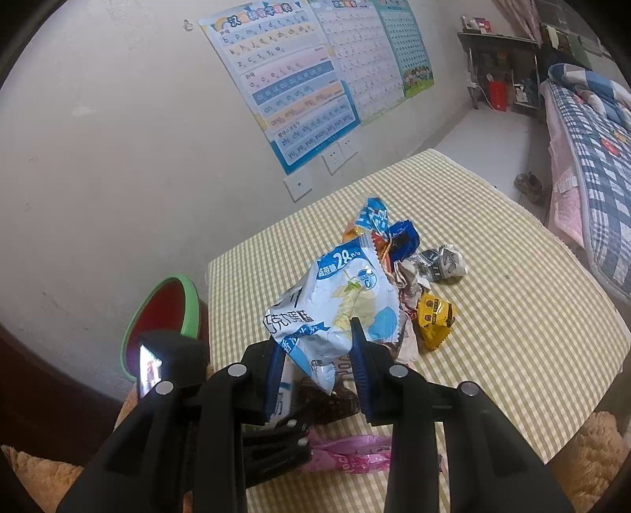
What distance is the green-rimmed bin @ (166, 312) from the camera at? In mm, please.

roughly 503 mm

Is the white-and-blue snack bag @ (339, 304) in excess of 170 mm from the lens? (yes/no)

no

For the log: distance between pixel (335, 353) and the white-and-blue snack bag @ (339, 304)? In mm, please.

roughly 22 mm

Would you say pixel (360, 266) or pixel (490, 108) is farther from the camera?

pixel (490, 108)

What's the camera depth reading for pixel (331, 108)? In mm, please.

roughly 725 mm

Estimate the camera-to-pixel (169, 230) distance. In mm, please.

roughly 568 mm

